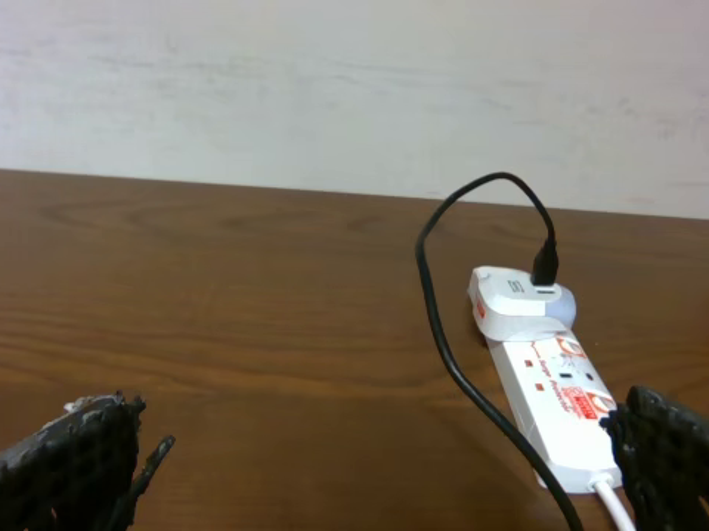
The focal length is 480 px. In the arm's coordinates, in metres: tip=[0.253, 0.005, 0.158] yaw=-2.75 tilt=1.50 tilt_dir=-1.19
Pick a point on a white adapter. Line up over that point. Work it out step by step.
White adapter: at (523, 311)
Where the gripper would land: below the image
Error right in the image ≈ 0.118 m
Error up in the image ≈ 0.218 m
Image right, in the arm's axes = (cos(yaw), sin(yaw)) = (cos(-2.75), sin(-2.75)) = (-0.924, -0.382)
Image up, in the arm's axes = (-sin(yaw), cos(yaw)) = (0.382, -0.924)
Move = error right · image right + error up · image up = 0.118 · (-0.924, -0.382) + 0.218 · (0.382, -0.924) = (-0.026, -0.247) m
New position = tip + move = (0.253, 0.005) + (-0.026, -0.247) = (0.227, -0.242) m
Length of the move = √((-0.026)² + (-0.247)²) = 0.248 m
Lined up before moving (within 0.02 m)? 0.248 ≥ 0.02, so no
